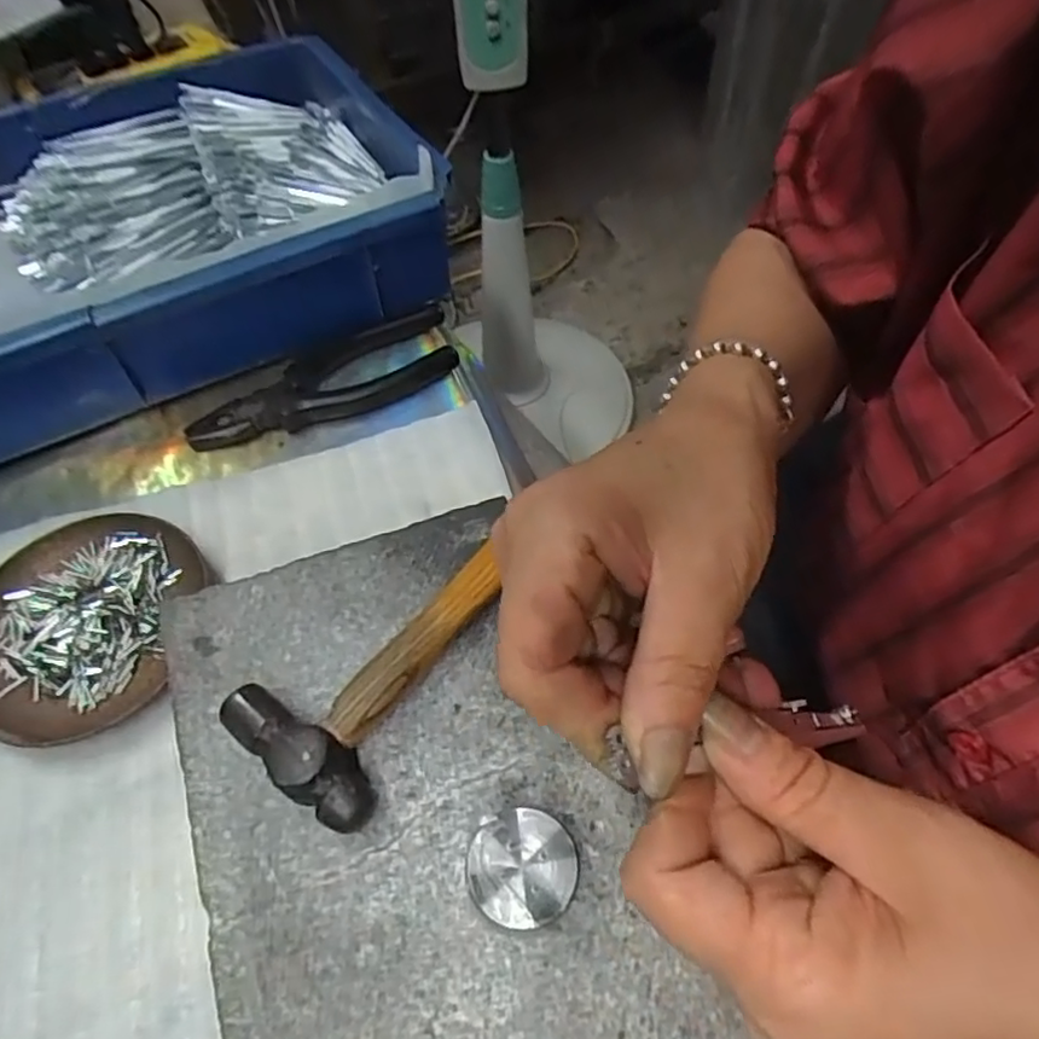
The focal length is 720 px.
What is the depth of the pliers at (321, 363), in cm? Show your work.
Opposite edges: (185, 439), (452, 347)
Real size parallel to the image plane ~ 16.7 cm
Apparent size = sqrt((452 - 185)**2 + (439 - 347)**2) = 282 px
Depth = focal length * real size / apparent size = 720 * 16.7 / 282 = 42.6 cm
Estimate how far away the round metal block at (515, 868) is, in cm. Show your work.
Opposite edges: (521, 806), (521, 931)
Real size parallel to the image plane ~ 3.9 cm
Apparent size = 931 - 806 = 125 px
Depth = focal length * real size / apparent size = 720 * 3.9 / 125 = 22.5 cm
